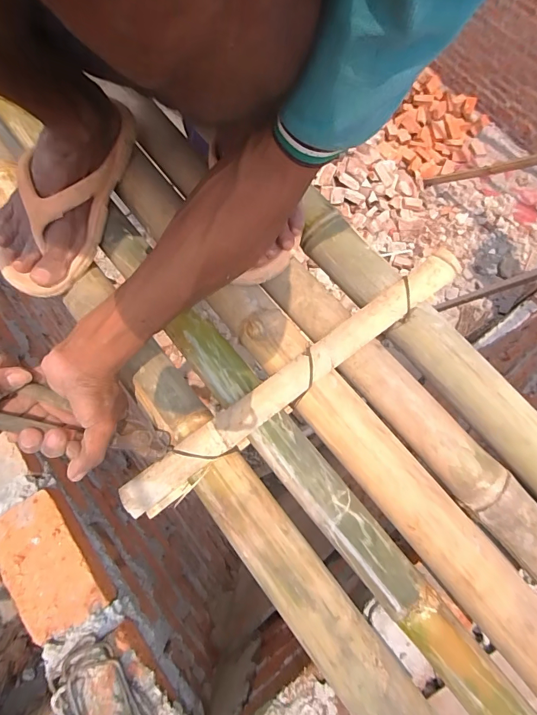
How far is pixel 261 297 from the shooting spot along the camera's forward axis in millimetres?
451

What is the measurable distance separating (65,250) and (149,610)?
466 millimetres

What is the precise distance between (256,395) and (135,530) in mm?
407

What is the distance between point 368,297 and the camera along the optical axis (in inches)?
17.78

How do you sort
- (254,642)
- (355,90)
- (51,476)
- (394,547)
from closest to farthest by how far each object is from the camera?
(355,90) < (394,547) < (51,476) < (254,642)

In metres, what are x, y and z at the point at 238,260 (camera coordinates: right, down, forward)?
(-0.027, -0.087, 0.343)

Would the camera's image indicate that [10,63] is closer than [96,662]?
Yes

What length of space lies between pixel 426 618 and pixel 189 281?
0.39 metres

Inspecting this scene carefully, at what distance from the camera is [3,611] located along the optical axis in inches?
82.36

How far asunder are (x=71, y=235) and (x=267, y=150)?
10.52 inches

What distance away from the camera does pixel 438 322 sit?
436 mm

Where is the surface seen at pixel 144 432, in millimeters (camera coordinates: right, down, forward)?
(-129, 78, 395)

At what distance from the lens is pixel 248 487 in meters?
0.40

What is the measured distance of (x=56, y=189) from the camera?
0.41 metres

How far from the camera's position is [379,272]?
1.477 feet

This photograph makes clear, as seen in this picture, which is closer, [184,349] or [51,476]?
[184,349]

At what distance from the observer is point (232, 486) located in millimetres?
392

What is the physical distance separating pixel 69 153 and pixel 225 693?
661 mm

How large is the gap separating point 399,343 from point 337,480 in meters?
0.18

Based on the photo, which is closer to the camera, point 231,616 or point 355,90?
point 355,90

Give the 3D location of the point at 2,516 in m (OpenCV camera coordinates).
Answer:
(-0.317, 0.190, 0.453)

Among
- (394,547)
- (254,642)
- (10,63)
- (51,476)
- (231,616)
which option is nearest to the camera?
(10,63)

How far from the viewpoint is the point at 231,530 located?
38.7 centimetres
